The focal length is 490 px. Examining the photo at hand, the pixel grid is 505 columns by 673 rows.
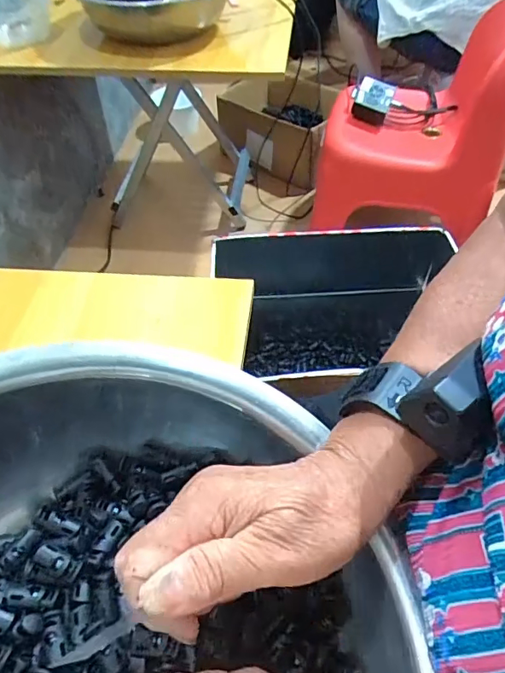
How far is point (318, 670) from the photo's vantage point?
28.9 cm

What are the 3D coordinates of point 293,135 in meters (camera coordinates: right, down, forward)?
(0.108, -0.533, 1.285)

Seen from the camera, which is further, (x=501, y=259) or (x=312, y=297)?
(x=312, y=297)

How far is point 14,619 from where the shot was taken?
27.9cm

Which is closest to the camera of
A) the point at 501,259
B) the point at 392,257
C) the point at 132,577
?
the point at 132,577

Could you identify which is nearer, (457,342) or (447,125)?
(457,342)

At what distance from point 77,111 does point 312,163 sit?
2.141ft

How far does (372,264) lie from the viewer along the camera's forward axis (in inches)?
32.91

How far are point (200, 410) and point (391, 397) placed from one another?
123 millimetres

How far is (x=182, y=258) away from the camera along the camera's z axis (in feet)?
4.275

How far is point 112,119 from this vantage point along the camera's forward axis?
1447mm

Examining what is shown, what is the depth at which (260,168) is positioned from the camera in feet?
4.699

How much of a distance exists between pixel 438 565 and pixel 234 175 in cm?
139.4

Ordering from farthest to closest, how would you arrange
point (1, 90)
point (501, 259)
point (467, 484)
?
point (1, 90)
point (501, 259)
point (467, 484)

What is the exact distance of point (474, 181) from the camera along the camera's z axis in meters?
1.056

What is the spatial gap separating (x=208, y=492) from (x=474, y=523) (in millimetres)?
130

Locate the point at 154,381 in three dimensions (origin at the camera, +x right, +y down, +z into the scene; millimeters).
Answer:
(-60, 28, 306)

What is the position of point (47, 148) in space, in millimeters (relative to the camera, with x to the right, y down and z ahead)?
(-458, -420, 1100)

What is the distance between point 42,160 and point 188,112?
483 mm

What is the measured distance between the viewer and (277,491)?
22.5 cm

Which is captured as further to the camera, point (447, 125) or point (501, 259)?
point (447, 125)

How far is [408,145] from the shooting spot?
1.050 m

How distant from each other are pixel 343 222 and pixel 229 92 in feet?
1.608
